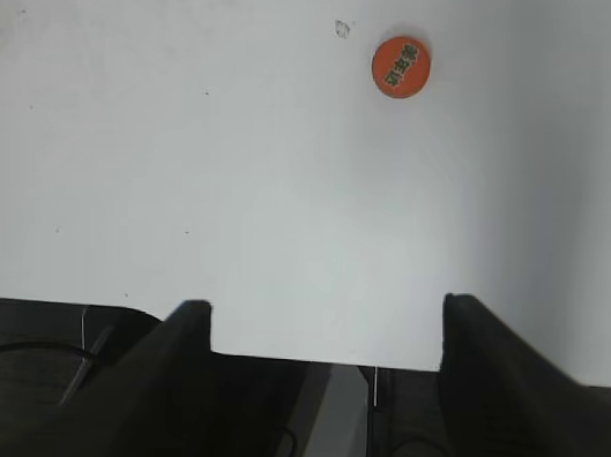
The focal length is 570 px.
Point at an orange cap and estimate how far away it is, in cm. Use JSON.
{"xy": [401, 65], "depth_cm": 27.5}
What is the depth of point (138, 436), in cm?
7.6
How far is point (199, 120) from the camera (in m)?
0.307
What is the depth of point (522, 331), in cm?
30.3
